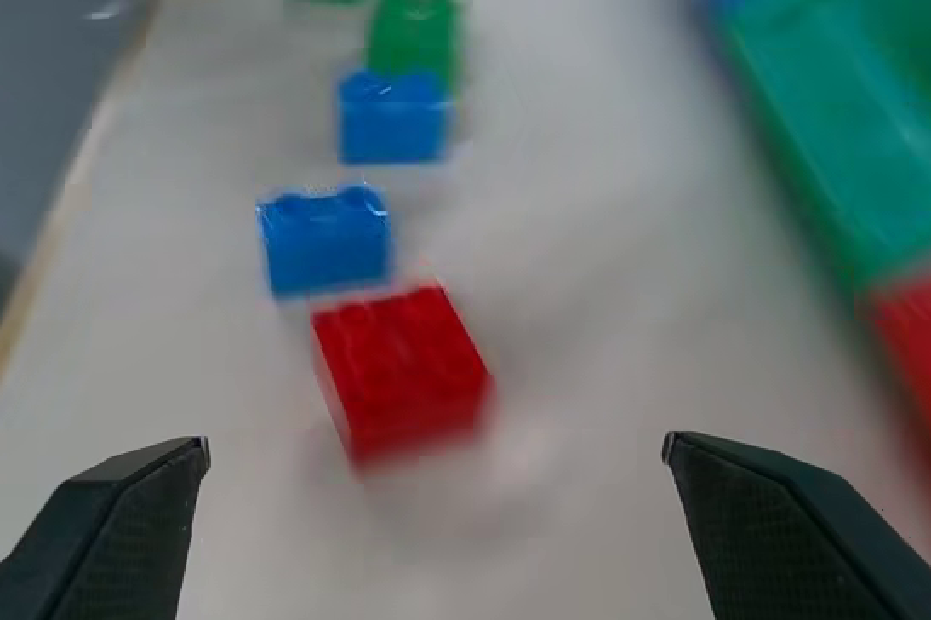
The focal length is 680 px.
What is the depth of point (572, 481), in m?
0.146
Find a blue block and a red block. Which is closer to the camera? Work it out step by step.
Blue block: at (325, 241), depth ≈ 16.7 cm
Red block: at (405, 380), depth ≈ 14.3 cm
Depths: 14.3 < 16.7
Closer to the camera: red block
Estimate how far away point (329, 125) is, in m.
0.215
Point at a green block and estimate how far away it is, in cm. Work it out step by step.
Pixel: (412, 26)
Endpoints: (369, 38), (459, 42)
Span in the image = √((459 − 369)² + (42 − 38)²) = 90 px
Actual span ≈ 3.0 cm
Depth = focal length × actual span / span in the image = 680 × 3.0 / 90 = 22.7 cm
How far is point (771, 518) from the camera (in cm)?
7.6
